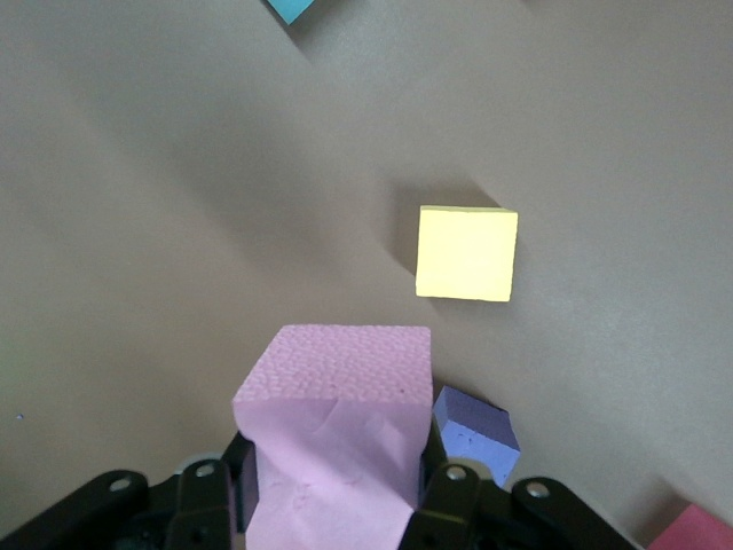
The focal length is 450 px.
> is pixel (166, 68) behind the pink cube near (332, 401) depth-wise
Write 1 for yes and 0 for no.
1
> For this image, determine the depth of pixel (92, 135).
0.370 m
> Camera distance of pixel (314, 148)?
0.349 m
